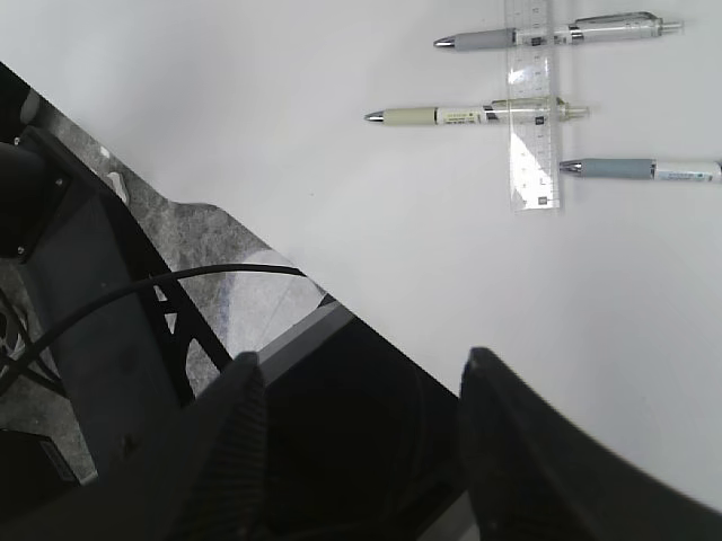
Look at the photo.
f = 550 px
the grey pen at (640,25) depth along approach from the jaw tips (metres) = 0.251
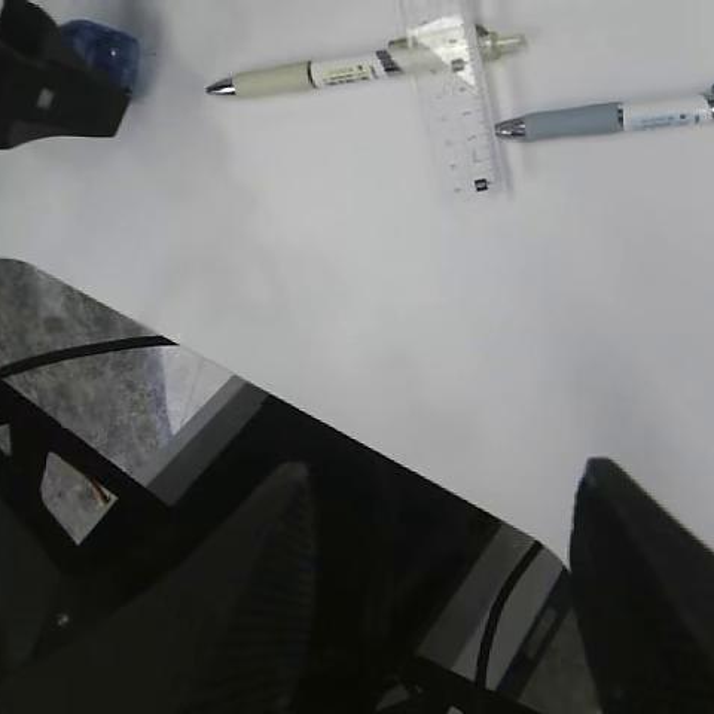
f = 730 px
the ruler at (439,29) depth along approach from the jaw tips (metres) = 0.237
